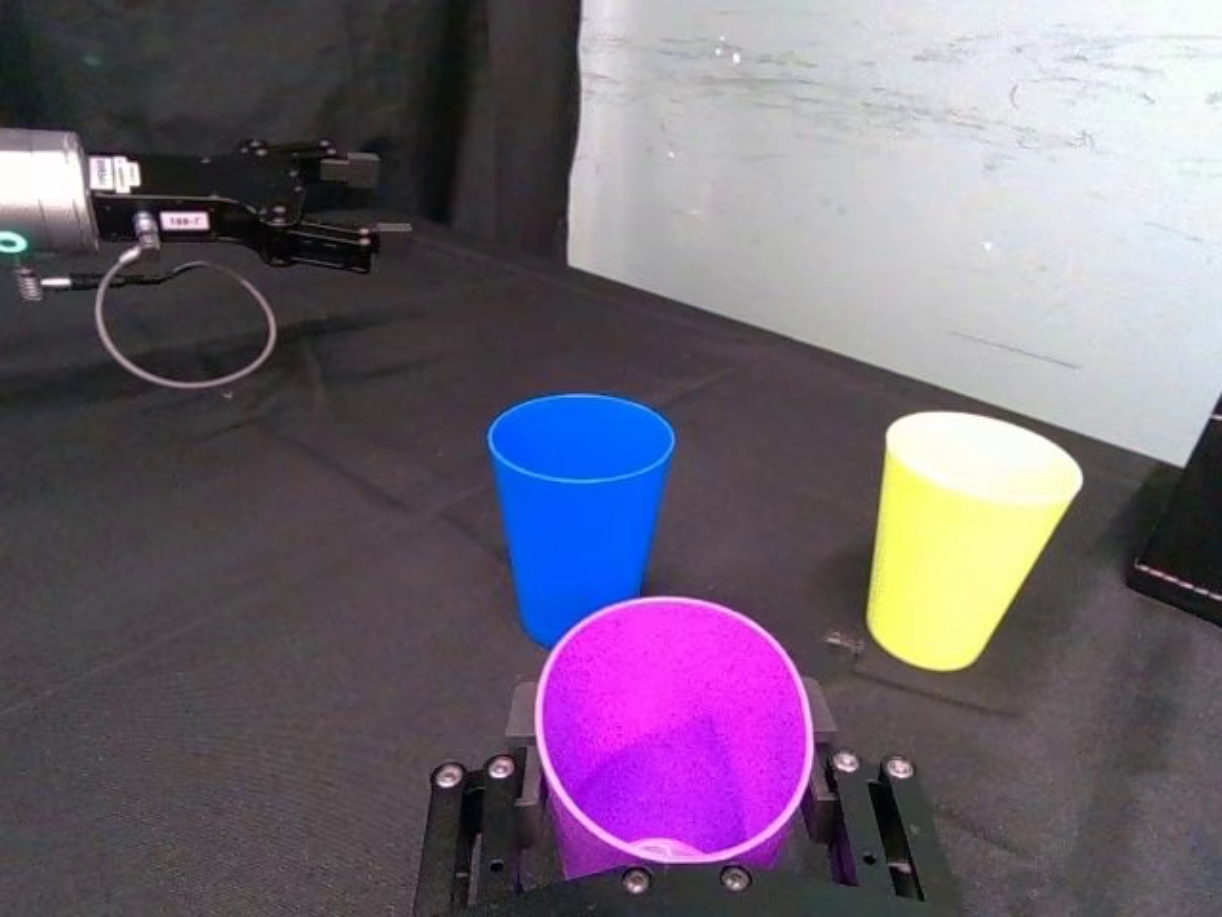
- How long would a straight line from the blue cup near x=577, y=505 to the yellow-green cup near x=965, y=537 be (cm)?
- 12.6 centimeters
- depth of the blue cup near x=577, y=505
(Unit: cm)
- 23.5 centimeters
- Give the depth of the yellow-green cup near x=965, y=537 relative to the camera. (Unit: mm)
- 243 millimeters
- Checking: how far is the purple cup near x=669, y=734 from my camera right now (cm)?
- 18.5 centimeters
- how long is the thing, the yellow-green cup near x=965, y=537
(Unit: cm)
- 9.5 centimeters
